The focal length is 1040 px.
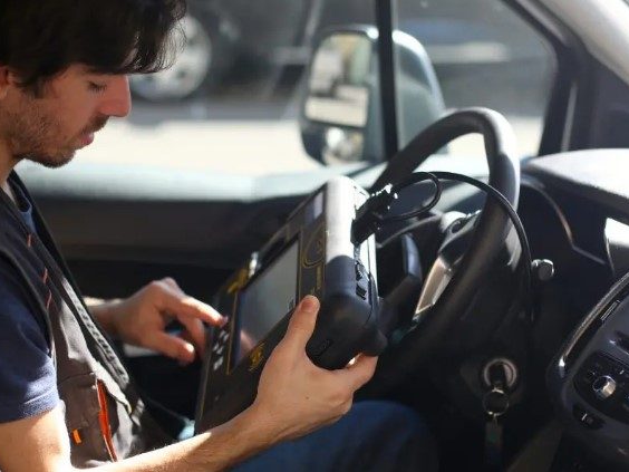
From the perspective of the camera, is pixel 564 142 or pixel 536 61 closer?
pixel 564 142

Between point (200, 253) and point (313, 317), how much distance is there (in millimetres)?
1094

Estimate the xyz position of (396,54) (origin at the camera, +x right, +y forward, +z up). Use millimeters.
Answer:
(181, 2300, 403)

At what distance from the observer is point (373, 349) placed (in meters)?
1.29

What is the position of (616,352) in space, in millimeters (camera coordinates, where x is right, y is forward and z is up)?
(375, 1297, -144)

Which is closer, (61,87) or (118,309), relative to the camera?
(61,87)

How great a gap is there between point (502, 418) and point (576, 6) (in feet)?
2.38

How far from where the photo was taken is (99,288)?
2350 millimetres

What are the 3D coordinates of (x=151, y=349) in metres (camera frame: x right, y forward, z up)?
(-0.28, 1.80, -0.20)

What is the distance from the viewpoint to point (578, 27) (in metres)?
1.80

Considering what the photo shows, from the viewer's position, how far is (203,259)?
233cm

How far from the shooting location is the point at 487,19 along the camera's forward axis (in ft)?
10.5

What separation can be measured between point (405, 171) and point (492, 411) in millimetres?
519

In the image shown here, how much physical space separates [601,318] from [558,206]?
0.34 m

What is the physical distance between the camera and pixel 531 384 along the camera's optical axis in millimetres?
1536

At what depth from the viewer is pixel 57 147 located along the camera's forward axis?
135cm

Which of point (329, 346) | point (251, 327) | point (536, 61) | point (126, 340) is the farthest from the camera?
point (536, 61)

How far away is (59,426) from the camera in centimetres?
124

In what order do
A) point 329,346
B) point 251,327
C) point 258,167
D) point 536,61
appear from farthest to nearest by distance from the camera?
point 258,167, point 536,61, point 251,327, point 329,346

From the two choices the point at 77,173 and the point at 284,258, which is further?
the point at 77,173

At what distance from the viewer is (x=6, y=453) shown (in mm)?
1202

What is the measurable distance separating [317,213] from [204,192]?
0.81 meters

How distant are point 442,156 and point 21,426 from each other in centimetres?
130
